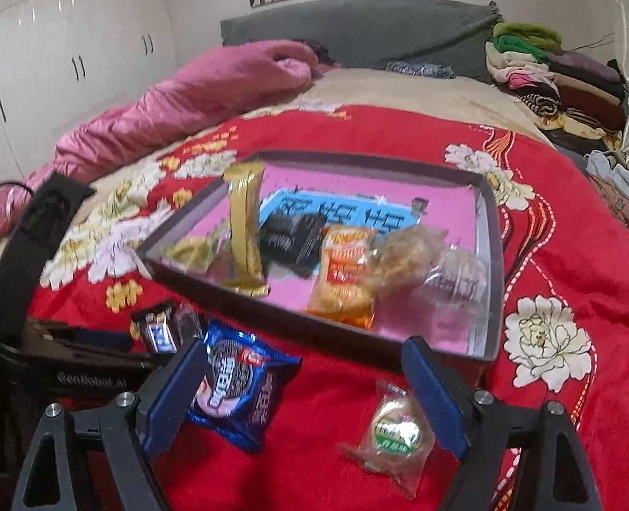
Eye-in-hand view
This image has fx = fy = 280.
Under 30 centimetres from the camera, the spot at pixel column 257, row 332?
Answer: Yes
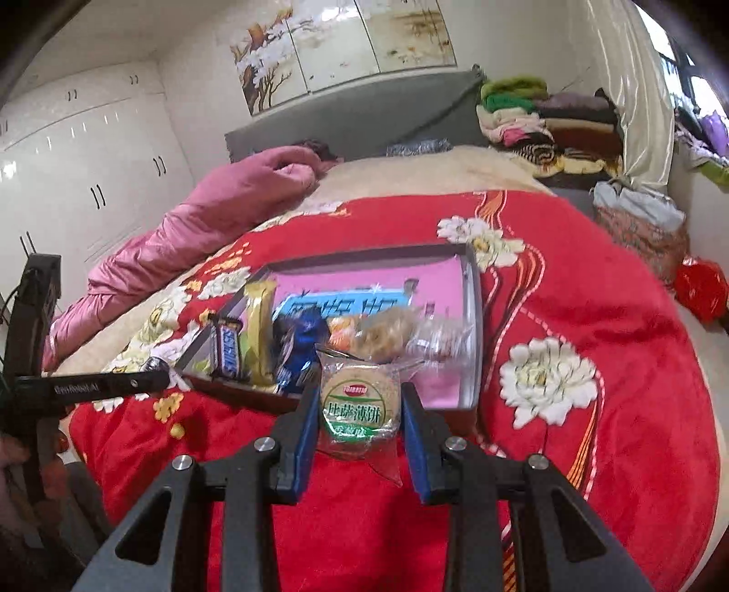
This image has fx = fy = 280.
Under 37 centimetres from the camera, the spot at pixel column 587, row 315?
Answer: Yes
